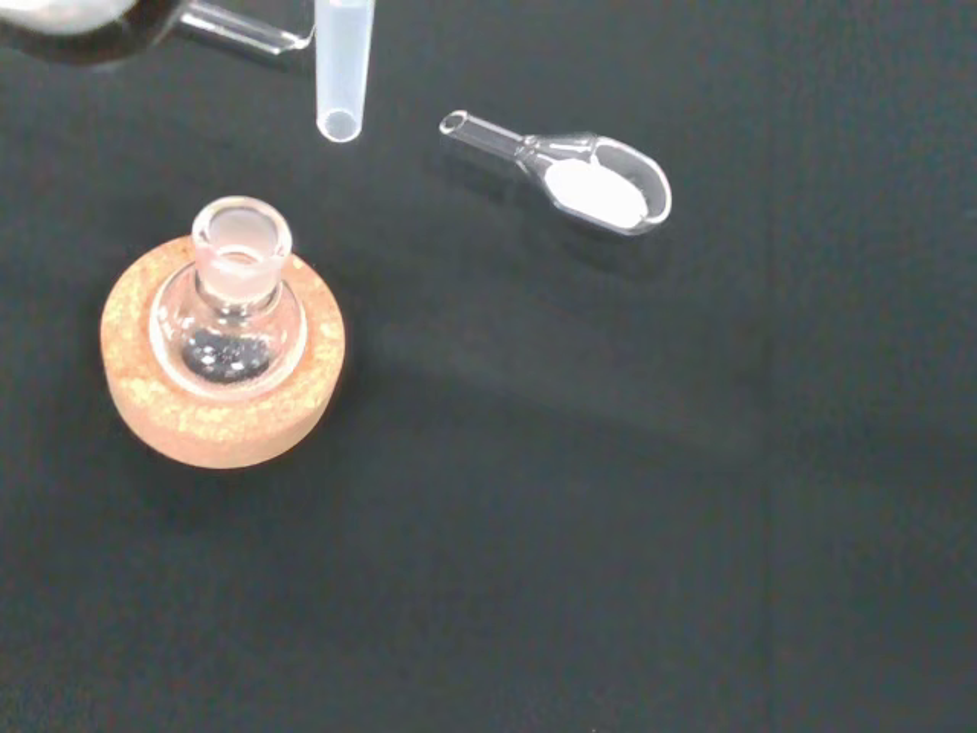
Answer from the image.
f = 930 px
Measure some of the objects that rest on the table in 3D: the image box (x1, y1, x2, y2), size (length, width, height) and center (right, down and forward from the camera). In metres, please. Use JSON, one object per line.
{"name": "glass weighing funnel", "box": [440, 110, 672, 237], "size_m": [0.105, 0.033, 0.018], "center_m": [0.031, -0.087, 0.410]}

